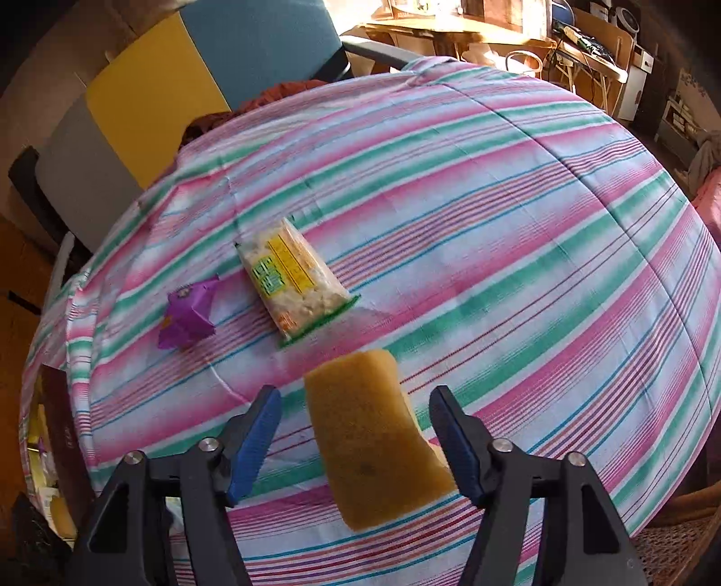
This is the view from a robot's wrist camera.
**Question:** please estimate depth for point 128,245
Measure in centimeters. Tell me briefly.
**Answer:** About 28.1 cm from the camera.

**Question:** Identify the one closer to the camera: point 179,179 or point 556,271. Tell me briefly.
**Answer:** The nearer one is point 556,271.

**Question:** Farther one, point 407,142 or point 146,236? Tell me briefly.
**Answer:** I'd go with point 146,236.

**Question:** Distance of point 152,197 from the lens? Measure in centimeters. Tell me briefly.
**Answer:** 26.1 cm or so.

